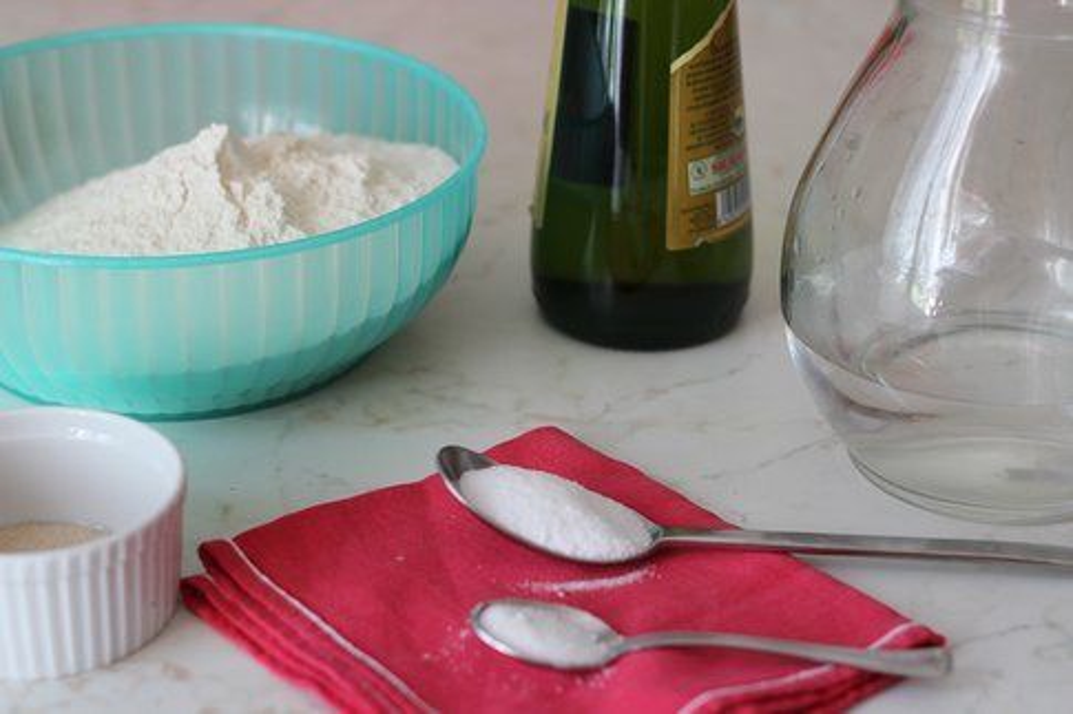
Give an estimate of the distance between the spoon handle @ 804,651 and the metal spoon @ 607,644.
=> Roughly 5.3 cm
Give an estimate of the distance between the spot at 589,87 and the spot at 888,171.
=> Roughly 10.8 cm
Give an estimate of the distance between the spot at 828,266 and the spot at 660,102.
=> Roughly 7.9 cm
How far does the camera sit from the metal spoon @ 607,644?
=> Roughly 76.4 cm
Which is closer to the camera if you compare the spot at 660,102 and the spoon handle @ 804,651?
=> The spoon handle @ 804,651
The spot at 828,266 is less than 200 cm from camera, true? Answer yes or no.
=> Yes
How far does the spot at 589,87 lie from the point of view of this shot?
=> Roughly 90.9 cm
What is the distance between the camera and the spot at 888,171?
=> Roughly 85.8 cm
